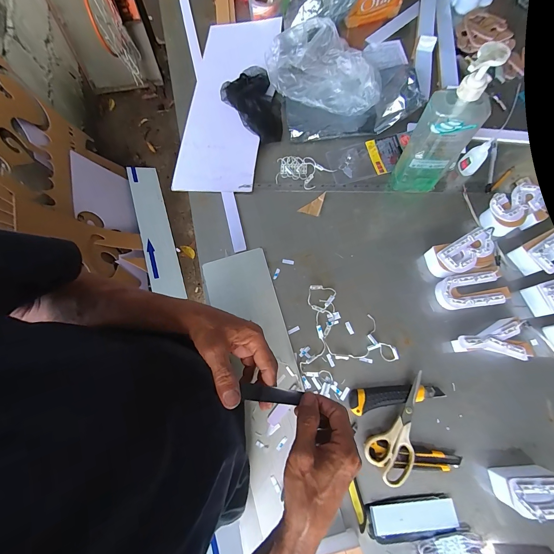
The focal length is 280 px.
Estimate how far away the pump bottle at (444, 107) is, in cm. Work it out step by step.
Edge pixels: (505, 44), (398, 191)
Physical size parallel to the image plane ≈ 33.6 cm
Apparent size = √((505 - 398)² + (191 - 44)²) = 182 px
Distance = focal length × physical size / apparent size = 280 × 33.6 / 182 = 51.7 cm
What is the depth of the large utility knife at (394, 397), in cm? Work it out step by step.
Edge pixels: (348, 407), (438, 387)
Physical size parallel to the image plane ≈ 16.8 cm
Apparent size = √((438 - 348)² + (407 - 387)²) = 92 px
Distance = focal length × physical size / apparent size = 280 × 16.8 / 92 = 51.1 cm
